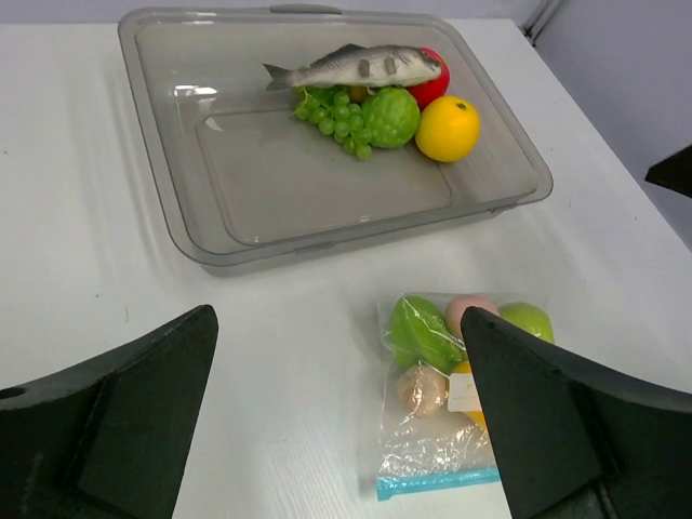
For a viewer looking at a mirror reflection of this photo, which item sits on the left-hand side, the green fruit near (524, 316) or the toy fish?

the green fruit

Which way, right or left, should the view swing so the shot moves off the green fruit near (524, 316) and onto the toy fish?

left

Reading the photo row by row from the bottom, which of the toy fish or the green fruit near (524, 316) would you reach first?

the green fruit

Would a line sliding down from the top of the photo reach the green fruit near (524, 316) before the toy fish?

no

